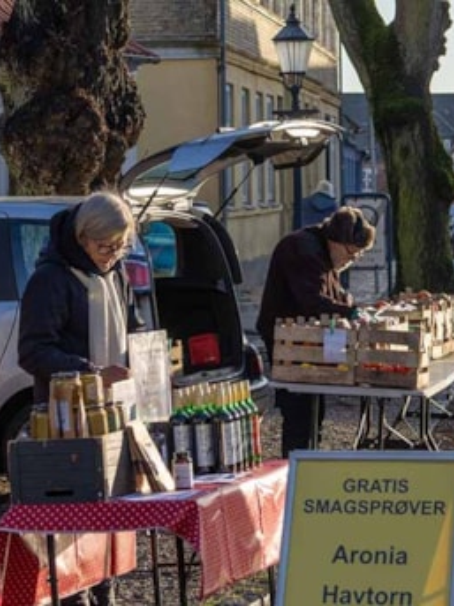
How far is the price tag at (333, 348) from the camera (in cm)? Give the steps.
Opposite edges: (334, 328), (334, 363)
True size ≈ 18.1 cm
Size in pixels = 363 − 328 = 35 px
Focal length ≈ 2150 px
Depth = focal length × true size / size in pixels = 2150 × 18.1 / 35 = 1111.9 cm
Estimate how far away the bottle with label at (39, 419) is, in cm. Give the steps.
Opposite edges: (38, 403), (40, 439)
True size ≈ 12.4 cm
Size in pixels = √((40 − 38)² + (439 − 403)²) = 36 px
Depth = focal length × true size / size in pixels = 2150 × 12.4 / 36 = 740.6 cm
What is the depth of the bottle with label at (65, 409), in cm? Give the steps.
Opposite edges: (65, 372), (63, 438)
True size ≈ 22.5 cm
Size in pixels = √((65 − 63)² + (438 − 372)²) = 66 px
Depth = focal length × true size / size in pixels = 2150 × 22.5 / 66 = 733.0 cm
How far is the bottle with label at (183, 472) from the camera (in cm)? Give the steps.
Opposite edges: (181, 451), (184, 490)
True size ≈ 13.8 cm
Size in pixels = √((184 − 181)² + (490 − 451)²) = 39 px
Depth = focal length × true size / size in pixels = 2150 × 13.8 / 39 = 760.8 cm
